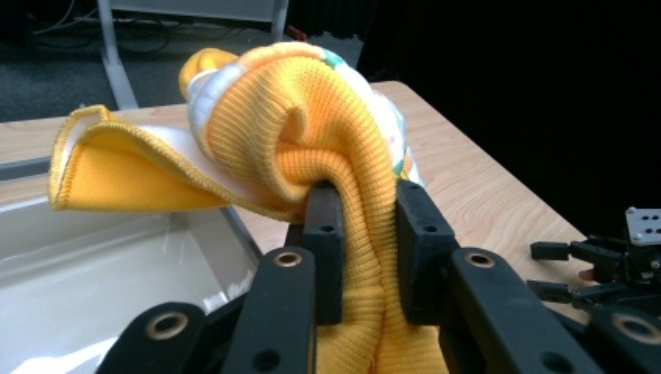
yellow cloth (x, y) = (312,133)
